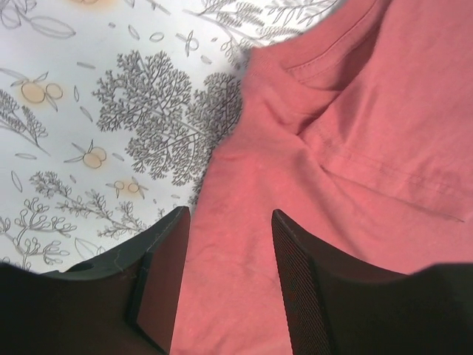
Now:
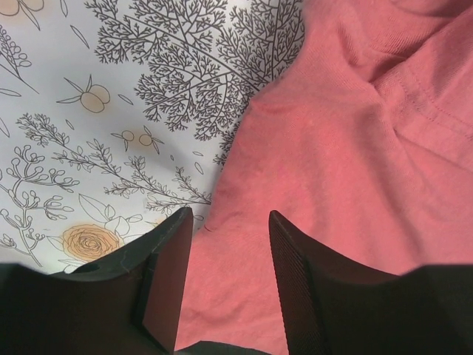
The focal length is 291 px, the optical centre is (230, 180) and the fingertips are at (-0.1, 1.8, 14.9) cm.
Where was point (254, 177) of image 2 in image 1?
[221, 212]
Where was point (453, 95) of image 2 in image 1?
[357, 140]
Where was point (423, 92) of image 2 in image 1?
[334, 138]
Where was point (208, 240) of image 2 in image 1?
[188, 273]
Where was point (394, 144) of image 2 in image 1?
[323, 177]
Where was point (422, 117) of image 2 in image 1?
[340, 156]
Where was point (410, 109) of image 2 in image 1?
[328, 151]
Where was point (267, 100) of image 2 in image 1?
[224, 151]
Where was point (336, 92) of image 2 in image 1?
[271, 142]
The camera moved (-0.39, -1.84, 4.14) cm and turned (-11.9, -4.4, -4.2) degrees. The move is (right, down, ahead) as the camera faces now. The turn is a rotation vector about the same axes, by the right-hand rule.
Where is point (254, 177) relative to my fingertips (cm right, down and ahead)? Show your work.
In image 1: (221, 212)
Lens distortion: small
With the camera's turn undone = (221, 212) rotated by (11.9, 4.4, 4.2) degrees = (243, 151)
Parallax in y = 151 − 177 = -26 px
Pixels from centre = 151 − 180 = -29 px
Depth = (focal length × move down − pixels from centre × move ahead) ÷ parallax = (291 × (-1.84) − (-29) × 4.14) ÷ (-26) = (-535.44 − (-120.06)) ÷ (-26) = -415.38 ÷ (-26) = 16.0 cm
Right of the camera = (x − centre x) × depth ÷ focal length = (254 − 230) × 16.0 ÷ 291 = 1.3 cm
Down from the camera = (y − centre y) × depth ÷ focal length = (177 − 180) × 16.0 ÷ 291 = -0.2 cm
Offset = (right, down, depth) − fingertips = (1.3, -0.2, 16.0) − (-0.1, 1.8, 14.9) = (1.4, -2.0, 1.1) cm
Between the fingers? no
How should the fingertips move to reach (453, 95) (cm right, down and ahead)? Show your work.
In image 1: (357, 140)
Lens distortion: small
With the camera's turn undone = (357, 140) rotated by (11.9, 4.4, 4.2) degrees = (397, 84)
Parallax in x = 397 − 453 = -56 px
Pixels from centre = 397 − 230 = 167 px
Depth = (focal length × move right − pixels from centre × move ahead) ÷ parallax = (291 × (-0.39) − 167 × 4.14) ÷ (-56) = (-113.49 − 691.38) ÷ (-56) = -804.87 ÷ (-56) = 14.4 cm
Right of the camera ≈ 11.2 cm
Down from the camera ≈ -4.3 cm
Offset = (right, down, depth) − fingertips = (11.2, -4.3, 14.4) − (-0.1, 1.8, 14.9) = (11.3, -6.1, -0.5) cm
Between the fingers? no
